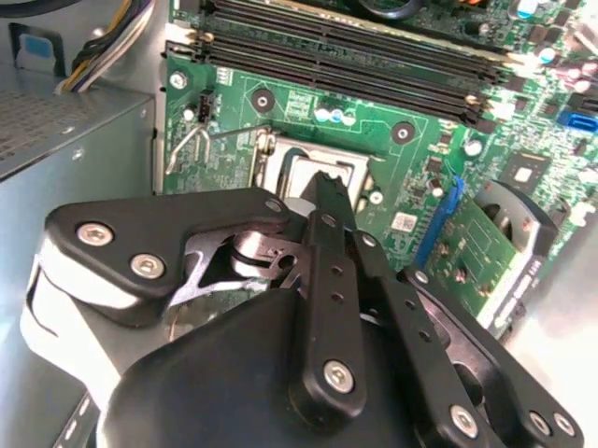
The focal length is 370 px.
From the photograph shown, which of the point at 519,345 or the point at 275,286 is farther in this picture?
the point at 519,345

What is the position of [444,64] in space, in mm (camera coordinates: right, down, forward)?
(69, -74, 173)

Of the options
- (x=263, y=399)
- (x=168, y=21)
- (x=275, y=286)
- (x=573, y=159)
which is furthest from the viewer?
(x=573, y=159)

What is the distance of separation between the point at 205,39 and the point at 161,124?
60 millimetres

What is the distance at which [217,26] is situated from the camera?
0.566 feet

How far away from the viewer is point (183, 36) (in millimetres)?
161

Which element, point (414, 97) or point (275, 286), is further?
point (414, 97)

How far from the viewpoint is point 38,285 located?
75 mm

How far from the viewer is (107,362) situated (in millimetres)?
64

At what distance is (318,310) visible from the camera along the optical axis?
3.05 inches

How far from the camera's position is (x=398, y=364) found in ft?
0.264

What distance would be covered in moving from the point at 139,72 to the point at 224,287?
146mm

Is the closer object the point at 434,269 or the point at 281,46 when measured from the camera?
the point at 281,46

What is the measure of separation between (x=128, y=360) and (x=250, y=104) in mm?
154

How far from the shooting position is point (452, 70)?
0.572 feet

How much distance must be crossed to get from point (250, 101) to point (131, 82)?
2.64 inches

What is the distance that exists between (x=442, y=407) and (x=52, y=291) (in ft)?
0.256

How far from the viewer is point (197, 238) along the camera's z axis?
0.295 ft

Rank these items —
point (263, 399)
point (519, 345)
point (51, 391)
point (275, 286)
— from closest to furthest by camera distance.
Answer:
point (263, 399) → point (275, 286) → point (51, 391) → point (519, 345)

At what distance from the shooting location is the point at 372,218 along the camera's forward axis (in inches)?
8.77

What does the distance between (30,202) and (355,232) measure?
106mm

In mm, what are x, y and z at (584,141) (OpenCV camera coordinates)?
(149, -42, 191)

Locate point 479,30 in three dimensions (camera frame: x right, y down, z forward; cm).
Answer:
(7.9, -8.4, 15.9)
